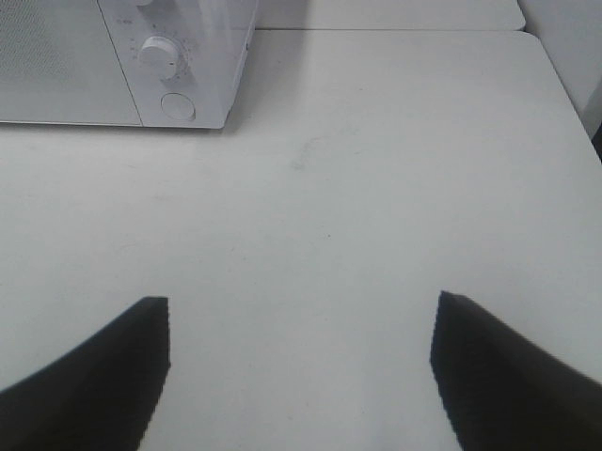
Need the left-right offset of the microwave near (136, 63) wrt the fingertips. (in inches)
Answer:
For the microwave near (136, 63): 6.1 inches left.
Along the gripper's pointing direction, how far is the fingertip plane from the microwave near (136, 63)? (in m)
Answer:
Roughly 0.392 meters ahead of the tips.
